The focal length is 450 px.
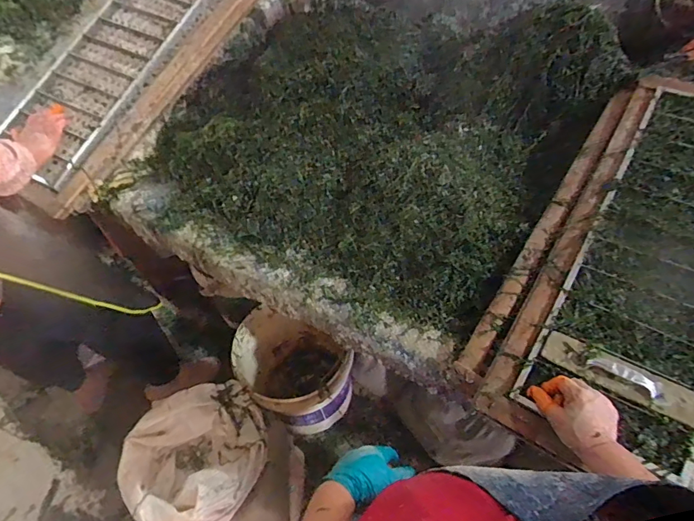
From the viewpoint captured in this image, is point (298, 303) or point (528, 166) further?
point (528, 166)

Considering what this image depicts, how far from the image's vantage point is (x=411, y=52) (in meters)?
1.39

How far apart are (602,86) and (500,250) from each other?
0.45 metres

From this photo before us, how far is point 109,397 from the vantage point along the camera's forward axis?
1681 millimetres

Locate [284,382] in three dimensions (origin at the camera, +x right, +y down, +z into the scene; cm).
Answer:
(-23.2, 46.4, 168.6)

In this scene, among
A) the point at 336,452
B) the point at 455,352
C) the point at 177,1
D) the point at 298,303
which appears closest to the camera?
the point at 455,352

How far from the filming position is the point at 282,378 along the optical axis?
1.68 m

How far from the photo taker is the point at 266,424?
49.24 inches

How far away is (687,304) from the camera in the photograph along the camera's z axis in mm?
664

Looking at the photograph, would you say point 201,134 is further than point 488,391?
Yes

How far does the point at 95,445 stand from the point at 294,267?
4.002 ft

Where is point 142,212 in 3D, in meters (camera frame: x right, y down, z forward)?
(-0.480, -0.111, 1.095)

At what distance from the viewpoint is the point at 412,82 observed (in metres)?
1.31

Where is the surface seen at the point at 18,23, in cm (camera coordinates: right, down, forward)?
(-89.0, -64.4, 130.4)

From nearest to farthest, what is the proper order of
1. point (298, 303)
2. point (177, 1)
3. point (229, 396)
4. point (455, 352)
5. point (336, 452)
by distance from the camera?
1. point (455, 352)
2. point (298, 303)
3. point (229, 396)
4. point (177, 1)
5. point (336, 452)

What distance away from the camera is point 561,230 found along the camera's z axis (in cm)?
81.7

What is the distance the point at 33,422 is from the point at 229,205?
1.30 metres

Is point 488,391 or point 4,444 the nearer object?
point 488,391

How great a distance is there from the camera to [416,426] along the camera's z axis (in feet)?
4.67

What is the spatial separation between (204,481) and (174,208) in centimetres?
63.9

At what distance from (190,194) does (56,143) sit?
0.35 meters

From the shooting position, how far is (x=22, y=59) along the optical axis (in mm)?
1284

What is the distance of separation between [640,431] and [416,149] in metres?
0.67
